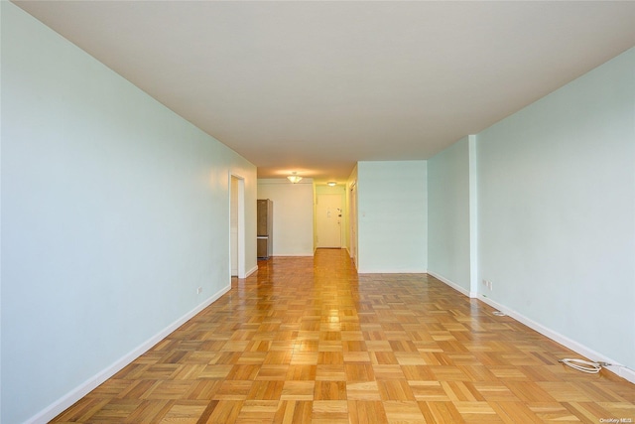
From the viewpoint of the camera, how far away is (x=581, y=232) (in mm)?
2713

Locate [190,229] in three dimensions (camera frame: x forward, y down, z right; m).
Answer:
(3.86, 0.22, -1.54)

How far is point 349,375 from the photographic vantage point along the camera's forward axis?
2.41m

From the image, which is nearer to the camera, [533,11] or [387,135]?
[533,11]

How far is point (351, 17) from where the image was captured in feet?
5.91

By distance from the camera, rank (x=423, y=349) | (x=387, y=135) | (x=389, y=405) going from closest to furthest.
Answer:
(x=389, y=405) → (x=423, y=349) → (x=387, y=135)

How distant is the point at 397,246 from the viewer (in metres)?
6.71

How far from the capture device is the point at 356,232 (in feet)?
23.7

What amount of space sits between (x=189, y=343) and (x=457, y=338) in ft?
8.59

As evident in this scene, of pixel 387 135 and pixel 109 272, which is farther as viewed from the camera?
pixel 387 135

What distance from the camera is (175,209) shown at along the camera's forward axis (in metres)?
3.46

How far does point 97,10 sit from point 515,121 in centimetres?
398

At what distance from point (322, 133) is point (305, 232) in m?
5.61

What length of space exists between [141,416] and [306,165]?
5617 millimetres

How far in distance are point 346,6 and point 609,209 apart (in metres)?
2.47

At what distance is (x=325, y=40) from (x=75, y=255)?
2.14 meters

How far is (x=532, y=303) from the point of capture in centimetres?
338

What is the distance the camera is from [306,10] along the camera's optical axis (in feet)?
5.70

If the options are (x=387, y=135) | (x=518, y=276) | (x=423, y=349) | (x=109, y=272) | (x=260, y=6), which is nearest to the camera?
(x=260, y=6)

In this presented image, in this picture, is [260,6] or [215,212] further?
[215,212]

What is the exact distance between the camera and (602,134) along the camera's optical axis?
251cm

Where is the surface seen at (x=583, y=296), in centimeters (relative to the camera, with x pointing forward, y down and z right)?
(269, 71, 226)

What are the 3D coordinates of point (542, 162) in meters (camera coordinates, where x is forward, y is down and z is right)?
(3.22, -0.50, 2.28)
